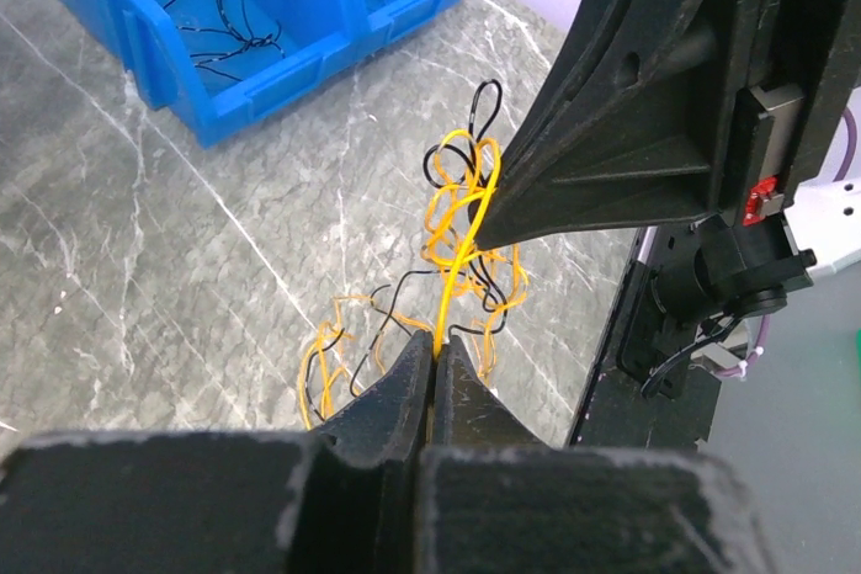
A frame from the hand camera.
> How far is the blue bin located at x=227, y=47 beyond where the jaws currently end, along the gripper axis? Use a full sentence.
The forward distance from the fingertips along the tool axis to the blue bin is 13.7 inches.
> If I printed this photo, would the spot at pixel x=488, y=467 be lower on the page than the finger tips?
Yes.
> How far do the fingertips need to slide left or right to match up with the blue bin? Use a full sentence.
The side-to-side move that centers the gripper on the blue bin is 7.7 inches left.
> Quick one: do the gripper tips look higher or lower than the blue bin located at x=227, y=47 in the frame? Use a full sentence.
The gripper tips are lower in the frame.
